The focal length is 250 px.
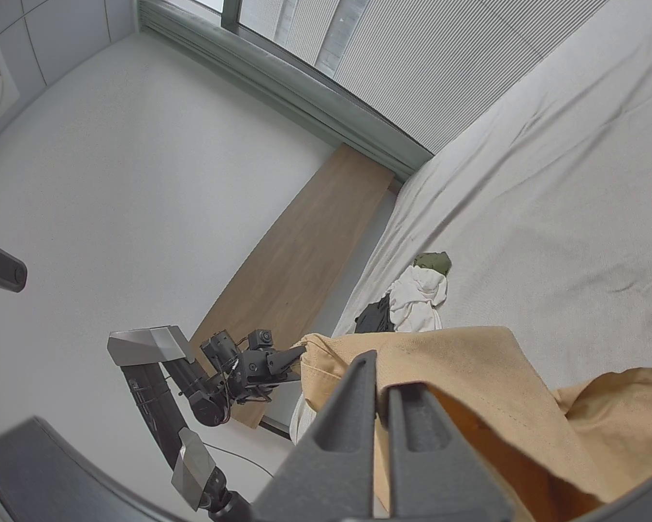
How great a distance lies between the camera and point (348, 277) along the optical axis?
124.1cm

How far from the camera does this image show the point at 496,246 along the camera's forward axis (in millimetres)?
411

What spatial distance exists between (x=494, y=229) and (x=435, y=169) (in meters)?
0.722

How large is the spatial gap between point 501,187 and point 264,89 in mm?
1480

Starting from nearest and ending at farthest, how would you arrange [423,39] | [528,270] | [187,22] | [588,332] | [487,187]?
[588,332] → [528,270] → [487,187] → [423,39] → [187,22]

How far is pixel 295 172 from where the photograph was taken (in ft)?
4.559

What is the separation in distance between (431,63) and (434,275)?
1.054 m

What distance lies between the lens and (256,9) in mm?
1085

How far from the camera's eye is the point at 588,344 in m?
0.176

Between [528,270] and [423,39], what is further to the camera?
[423,39]

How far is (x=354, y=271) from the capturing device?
1.264 m

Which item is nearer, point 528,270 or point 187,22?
point 528,270

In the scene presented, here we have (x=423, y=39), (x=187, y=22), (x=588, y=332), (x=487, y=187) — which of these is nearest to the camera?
(x=588, y=332)

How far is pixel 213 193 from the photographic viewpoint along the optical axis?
48.60 inches

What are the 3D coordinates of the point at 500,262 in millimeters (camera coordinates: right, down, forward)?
(308, 12, 379)

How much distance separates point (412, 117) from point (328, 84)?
0.551 meters

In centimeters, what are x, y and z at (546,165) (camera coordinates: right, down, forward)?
(43.1, -18.0, 34.8)

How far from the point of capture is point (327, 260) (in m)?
1.203

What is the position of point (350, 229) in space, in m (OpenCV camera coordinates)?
(0.122, -0.162, 1.279)

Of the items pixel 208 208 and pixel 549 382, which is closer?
pixel 549 382

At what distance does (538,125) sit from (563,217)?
1.122 feet

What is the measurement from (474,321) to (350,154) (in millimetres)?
1304

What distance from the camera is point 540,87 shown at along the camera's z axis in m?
0.471
